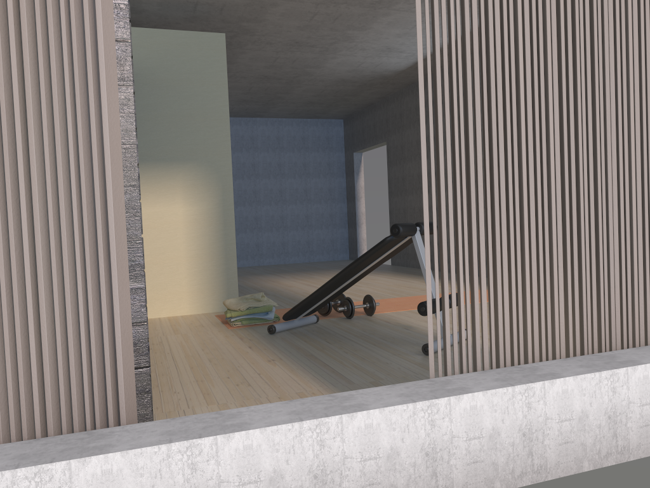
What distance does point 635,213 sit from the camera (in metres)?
2.10

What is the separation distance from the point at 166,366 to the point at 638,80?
8.75ft

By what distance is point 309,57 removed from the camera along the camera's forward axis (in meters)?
6.81

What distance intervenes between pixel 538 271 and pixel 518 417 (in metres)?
0.54

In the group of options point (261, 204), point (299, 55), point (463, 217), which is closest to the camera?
point (463, 217)

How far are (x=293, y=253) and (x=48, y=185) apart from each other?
938 centimetres

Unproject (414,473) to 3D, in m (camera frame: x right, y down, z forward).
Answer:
(0.25, 0.64, 1.58)

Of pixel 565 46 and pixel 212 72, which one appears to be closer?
pixel 565 46

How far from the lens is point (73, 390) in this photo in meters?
1.48

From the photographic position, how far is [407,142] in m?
8.64

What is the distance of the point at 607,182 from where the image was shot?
6.77 ft

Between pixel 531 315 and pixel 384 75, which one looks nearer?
pixel 531 315

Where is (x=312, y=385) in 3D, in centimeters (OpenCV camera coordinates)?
(-6, 68, 269)

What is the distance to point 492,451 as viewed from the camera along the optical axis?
5.47ft

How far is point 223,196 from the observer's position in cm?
511

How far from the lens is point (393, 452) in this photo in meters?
1.56

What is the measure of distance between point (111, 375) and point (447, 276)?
106cm

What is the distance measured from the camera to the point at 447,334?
1.85m

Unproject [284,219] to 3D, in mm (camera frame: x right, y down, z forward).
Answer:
(-769, -466, 10743)

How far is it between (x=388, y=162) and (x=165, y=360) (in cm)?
661

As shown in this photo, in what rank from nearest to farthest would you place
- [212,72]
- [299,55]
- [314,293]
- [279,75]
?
[314,293]
[212,72]
[299,55]
[279,75]

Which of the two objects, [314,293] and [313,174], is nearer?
[314,293]

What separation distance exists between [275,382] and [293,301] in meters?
2.83
